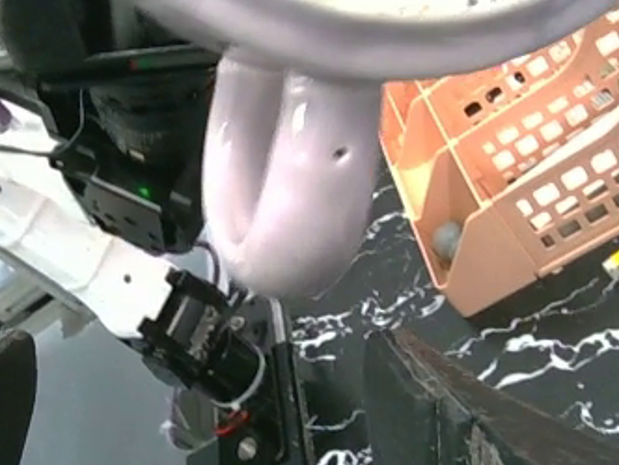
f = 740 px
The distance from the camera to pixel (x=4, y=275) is 1156 mm.
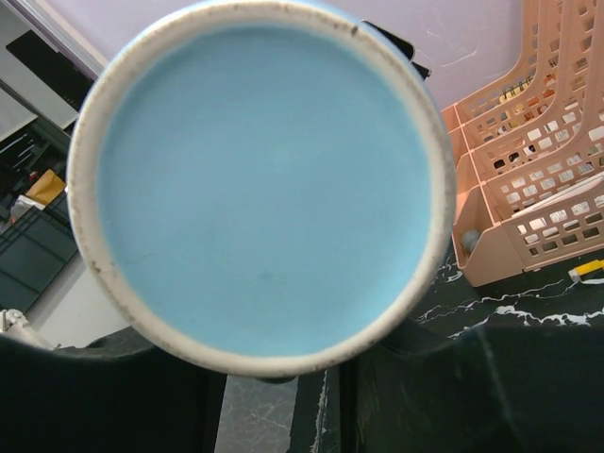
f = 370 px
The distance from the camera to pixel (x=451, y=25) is 596 mm.
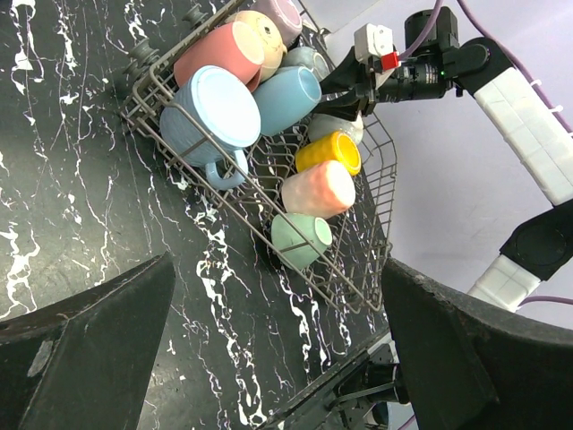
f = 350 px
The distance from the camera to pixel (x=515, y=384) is 62 mm.
